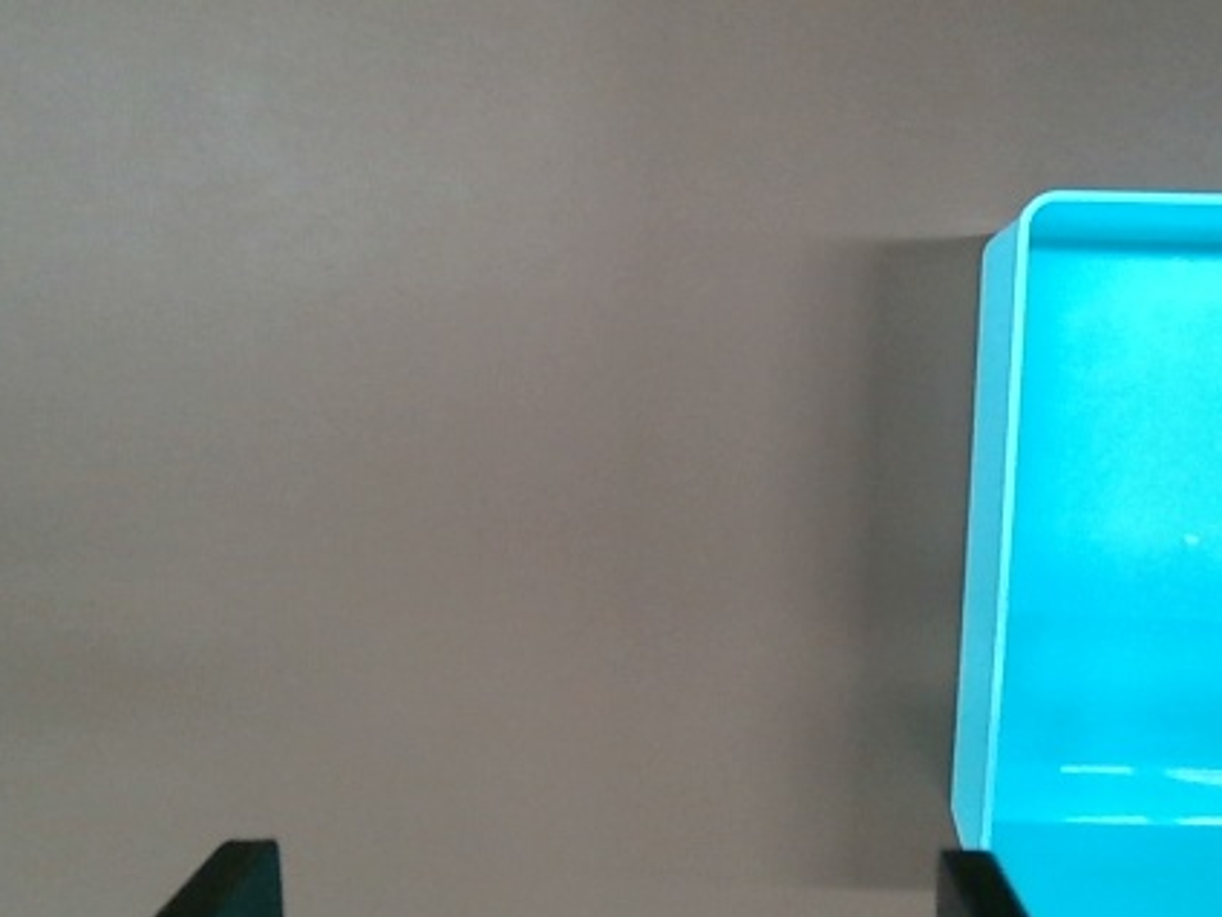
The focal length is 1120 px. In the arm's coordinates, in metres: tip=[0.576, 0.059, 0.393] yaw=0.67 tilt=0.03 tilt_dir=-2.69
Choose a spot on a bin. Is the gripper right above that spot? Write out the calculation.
Bin: pixel (992, 664)
Going straight down, the gripper lands at: (689, 498)
Error right in the picture: about 0.129 m
Error up in the picture: about -0.058 m
Picture right, in the arm's axes = (cos(yaw), sin(yaw)) = (cos(0.67), sin(0.67)) = (0.784, 0.621)
Picture up, in the arm's axes = (-sin(yaw), cos(yaw)) = (-0.621, 0.784)
Move = error right * picture right + error up * picture up = 0.129 * (0.784, 0.621) + (-0.058) * (-0.621, 0.784) = (0.137, 0.035) m
New position = tip + move = (0.576, 0.059) + (0.137, 0.035) = (0.713, 0.094) m
Distance to move = sqrt(0.137^2 + 0.035^2) = 0.141 m
Lined up (within 0.02 m)? 0.141 >= 0.02, so no
